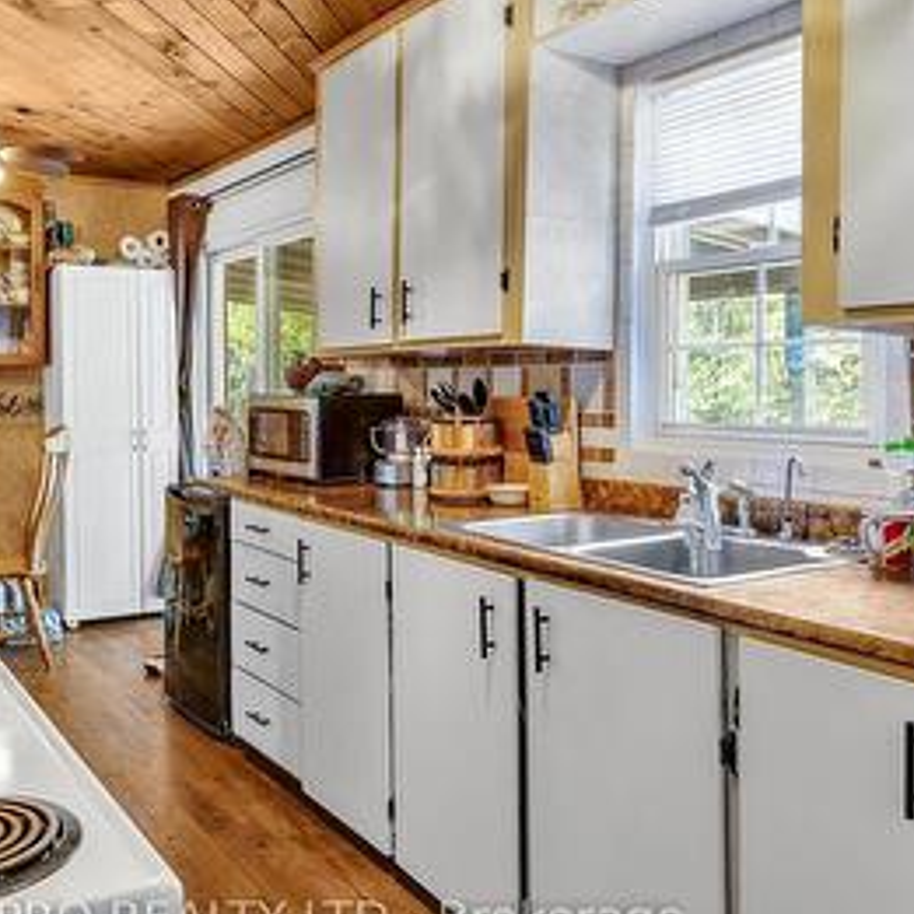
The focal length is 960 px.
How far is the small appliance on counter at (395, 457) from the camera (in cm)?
330.5
